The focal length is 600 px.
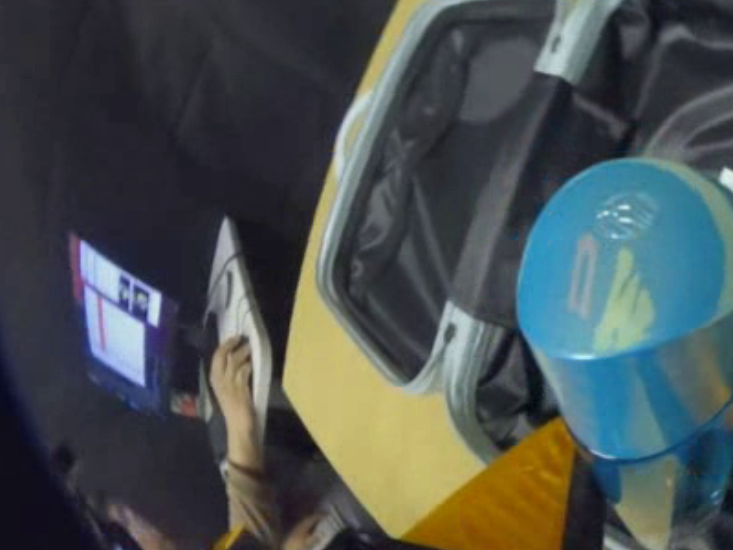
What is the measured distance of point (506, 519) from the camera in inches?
3.92

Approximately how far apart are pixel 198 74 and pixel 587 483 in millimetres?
964

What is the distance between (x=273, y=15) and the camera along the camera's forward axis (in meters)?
0.792

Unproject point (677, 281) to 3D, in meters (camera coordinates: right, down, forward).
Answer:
(0.036, 0.001, 0.063)

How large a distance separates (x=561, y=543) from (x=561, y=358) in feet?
0.146

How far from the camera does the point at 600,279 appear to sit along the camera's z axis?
6.8 cm

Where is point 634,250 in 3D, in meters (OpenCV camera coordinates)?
(0.032, -0.003, 0.066)

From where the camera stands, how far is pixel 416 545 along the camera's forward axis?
8.9cm

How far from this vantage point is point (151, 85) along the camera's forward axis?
0.943 m

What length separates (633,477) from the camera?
0.315 feet

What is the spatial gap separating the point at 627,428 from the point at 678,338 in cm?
2.5

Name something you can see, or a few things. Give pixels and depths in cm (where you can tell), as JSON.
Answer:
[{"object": "screen", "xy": [121, 312]}, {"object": "blue cap", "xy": [638, 303], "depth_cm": 6.5}]

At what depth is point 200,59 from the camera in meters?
0.884

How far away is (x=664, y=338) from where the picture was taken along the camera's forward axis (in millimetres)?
63
